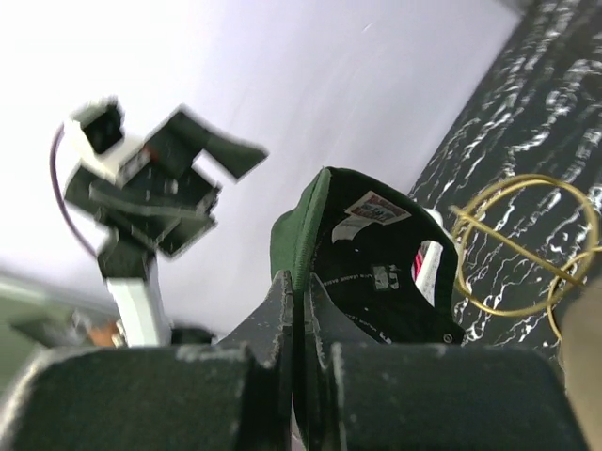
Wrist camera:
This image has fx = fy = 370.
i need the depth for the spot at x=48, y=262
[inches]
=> 33.1 in.
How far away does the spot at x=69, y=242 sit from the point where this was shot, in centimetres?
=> 83.1 cm.
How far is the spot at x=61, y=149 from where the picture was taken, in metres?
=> 0.740 m.
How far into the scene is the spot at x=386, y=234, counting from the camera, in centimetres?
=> 22.6 cm.
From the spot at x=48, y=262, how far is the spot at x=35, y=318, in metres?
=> 0.136 m.
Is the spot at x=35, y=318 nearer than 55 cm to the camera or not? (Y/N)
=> N.
